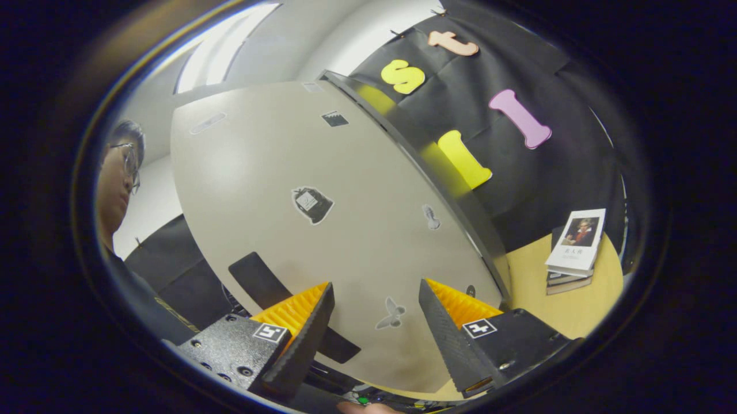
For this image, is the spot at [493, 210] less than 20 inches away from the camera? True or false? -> false
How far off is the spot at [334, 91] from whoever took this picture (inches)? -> about 14.0 inches
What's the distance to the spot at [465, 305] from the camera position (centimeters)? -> about 9.3 centimeters
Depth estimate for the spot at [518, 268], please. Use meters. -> about 0.486 meters
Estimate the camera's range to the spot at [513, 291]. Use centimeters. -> about 41.4 centimeters
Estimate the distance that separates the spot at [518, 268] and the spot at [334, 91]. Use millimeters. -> about 861 millimeters
